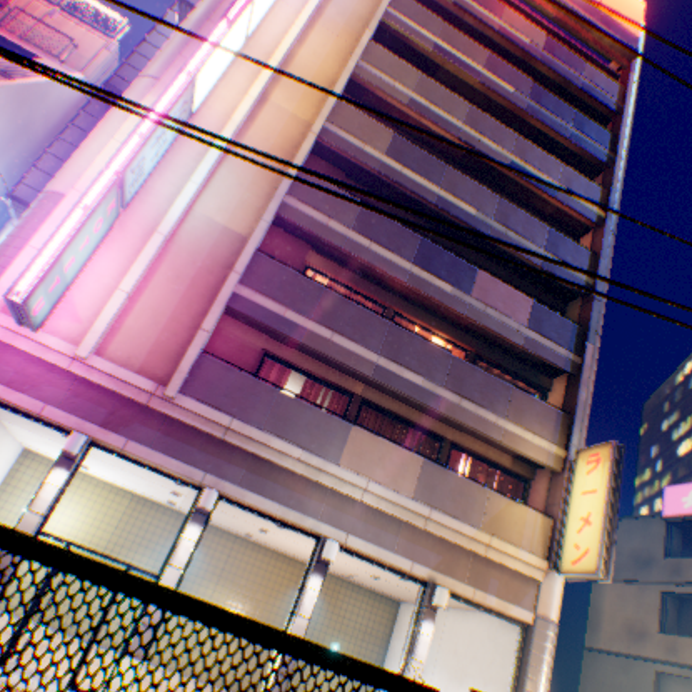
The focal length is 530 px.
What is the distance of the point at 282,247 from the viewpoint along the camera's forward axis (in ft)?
51.3

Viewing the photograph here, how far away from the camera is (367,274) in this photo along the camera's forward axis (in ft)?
53.2

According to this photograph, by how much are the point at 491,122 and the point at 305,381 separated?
11.5 m

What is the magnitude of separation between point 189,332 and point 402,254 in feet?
21.1

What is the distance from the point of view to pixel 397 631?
18.5 metres

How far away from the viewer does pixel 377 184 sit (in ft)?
56.9

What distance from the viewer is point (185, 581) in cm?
1722

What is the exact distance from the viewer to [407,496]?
502 inches

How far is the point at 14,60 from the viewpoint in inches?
169

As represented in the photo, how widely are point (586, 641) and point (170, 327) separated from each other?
23160 mm

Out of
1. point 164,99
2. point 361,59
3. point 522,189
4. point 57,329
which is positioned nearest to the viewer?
point 57,329

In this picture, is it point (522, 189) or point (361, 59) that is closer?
point (361, 59)

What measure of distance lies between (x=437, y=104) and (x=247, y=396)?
1224 cm

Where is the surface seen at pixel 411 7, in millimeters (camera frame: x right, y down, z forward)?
(2341, -12046, 19635)

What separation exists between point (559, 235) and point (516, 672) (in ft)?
43.3

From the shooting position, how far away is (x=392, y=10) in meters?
19.2

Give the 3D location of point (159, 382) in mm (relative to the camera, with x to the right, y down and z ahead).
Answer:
(-4138, 842, 11892)

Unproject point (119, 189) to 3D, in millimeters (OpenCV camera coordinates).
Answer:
(-4882, -3348, 11769)

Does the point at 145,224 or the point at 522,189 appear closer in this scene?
the point at 145,224

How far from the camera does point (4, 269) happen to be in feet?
38.3

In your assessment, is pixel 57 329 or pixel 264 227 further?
pixel 264 227

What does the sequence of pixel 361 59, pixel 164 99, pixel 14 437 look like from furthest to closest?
pixel 361 59
pixel 14 437
pixel 164 99

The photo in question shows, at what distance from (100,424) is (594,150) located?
19476 millimetres
